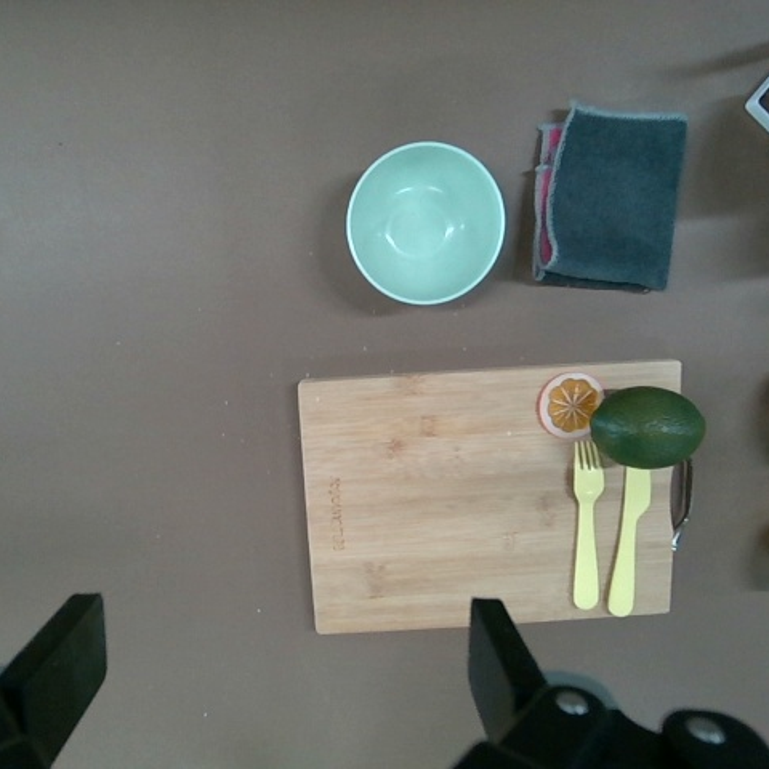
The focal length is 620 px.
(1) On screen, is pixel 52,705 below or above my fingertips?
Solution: below
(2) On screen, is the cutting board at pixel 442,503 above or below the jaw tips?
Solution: above
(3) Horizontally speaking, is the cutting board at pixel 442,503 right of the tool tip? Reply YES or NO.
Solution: YES
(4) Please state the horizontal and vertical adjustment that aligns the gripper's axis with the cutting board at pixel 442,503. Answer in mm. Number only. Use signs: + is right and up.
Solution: [111, -88]
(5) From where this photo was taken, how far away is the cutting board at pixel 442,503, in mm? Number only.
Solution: 549
